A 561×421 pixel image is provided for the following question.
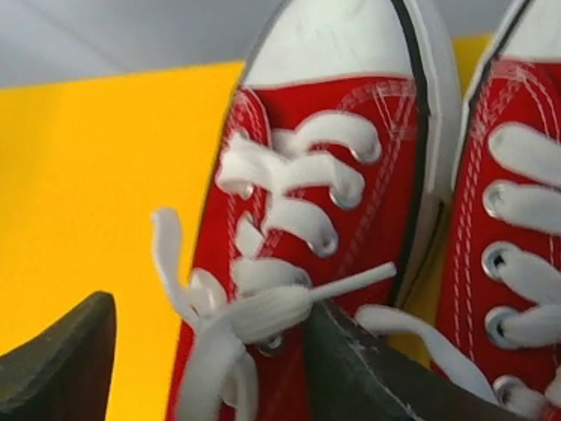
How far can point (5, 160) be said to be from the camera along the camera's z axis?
34.8cm

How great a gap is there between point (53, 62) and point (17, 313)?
1.264 feet

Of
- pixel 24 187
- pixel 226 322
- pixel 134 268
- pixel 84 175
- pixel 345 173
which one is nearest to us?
pixel 226 322

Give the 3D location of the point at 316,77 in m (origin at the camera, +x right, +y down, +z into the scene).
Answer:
(0.011, -0.042, 0.190)

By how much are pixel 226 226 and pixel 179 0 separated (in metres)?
0.313

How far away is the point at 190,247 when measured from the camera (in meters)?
0.258

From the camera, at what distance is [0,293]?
315 mm

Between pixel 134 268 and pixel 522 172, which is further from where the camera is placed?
pixel 134 268

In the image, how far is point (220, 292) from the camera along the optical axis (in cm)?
16.8

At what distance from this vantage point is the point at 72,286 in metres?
0.288

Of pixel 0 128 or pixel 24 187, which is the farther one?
pixel 0 128

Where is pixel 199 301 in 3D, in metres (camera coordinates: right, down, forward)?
(-0.024, 0.026, 0.169)

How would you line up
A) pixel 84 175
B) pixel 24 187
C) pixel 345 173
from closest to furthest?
pixel 345 173 < pixel 84 175 < pixel 24 187

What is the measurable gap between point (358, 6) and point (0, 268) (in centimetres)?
24.5

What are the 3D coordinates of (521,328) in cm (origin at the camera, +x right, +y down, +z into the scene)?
(5.6, 2.8, 14.3)

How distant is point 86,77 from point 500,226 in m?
0.567

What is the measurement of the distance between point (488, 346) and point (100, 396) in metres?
0.092

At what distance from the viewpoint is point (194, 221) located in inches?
10.25

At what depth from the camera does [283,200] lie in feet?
0.548

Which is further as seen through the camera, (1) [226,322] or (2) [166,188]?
(2) [166,188]

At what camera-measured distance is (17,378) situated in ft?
0.276

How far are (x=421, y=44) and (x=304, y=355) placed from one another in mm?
99

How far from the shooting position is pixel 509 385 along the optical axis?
142 mm
